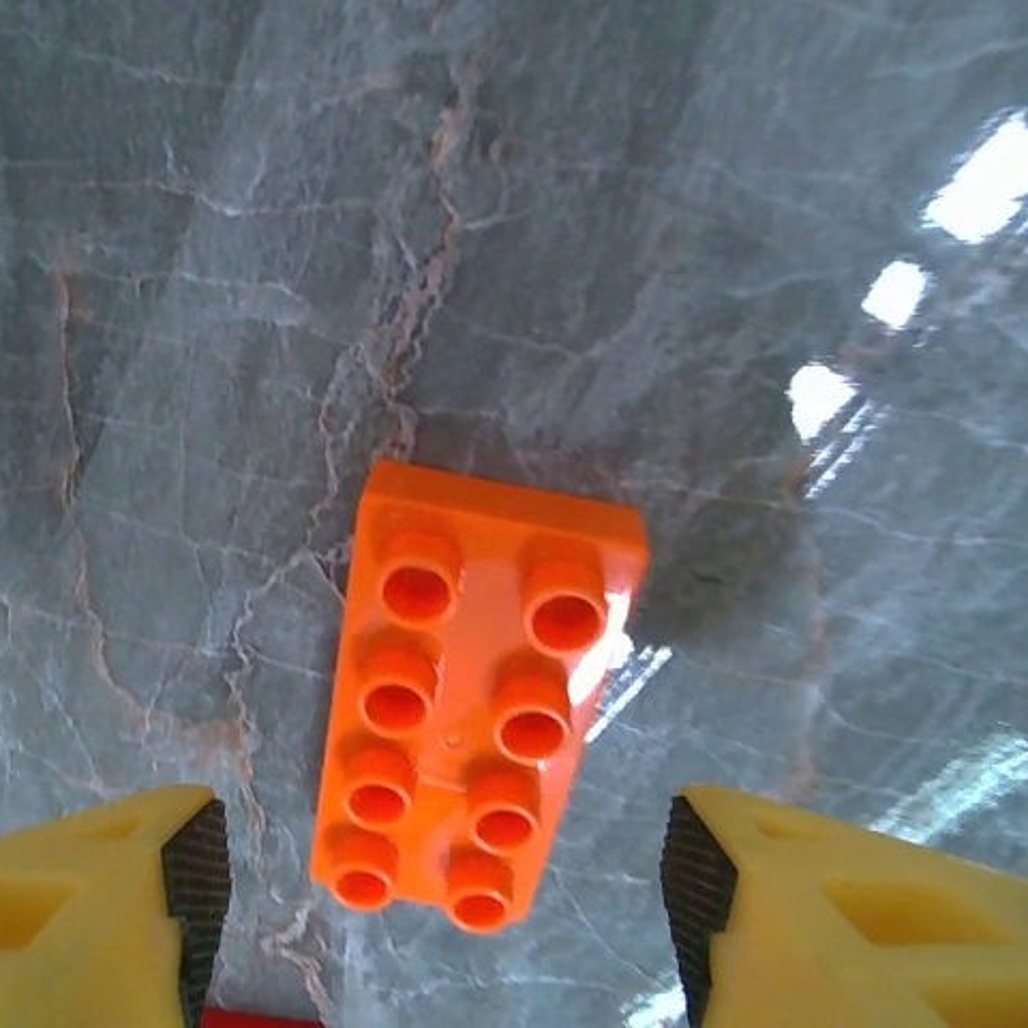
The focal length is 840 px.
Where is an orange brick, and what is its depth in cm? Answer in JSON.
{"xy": [491, 590], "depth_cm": 9.2}
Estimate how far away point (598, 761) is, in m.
0.115
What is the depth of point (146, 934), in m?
0.071
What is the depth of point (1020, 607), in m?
0.097
